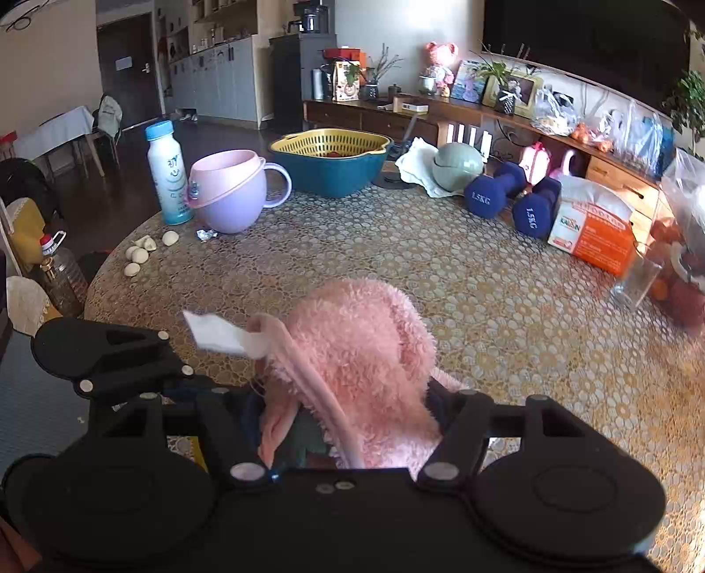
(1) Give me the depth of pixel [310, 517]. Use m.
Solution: 0.046m
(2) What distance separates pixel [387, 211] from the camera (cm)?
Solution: 45.1cm
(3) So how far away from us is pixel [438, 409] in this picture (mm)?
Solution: 99mm
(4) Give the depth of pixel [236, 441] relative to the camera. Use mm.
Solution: 65mm
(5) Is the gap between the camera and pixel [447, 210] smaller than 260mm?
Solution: no
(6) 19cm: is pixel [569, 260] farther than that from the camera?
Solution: yes
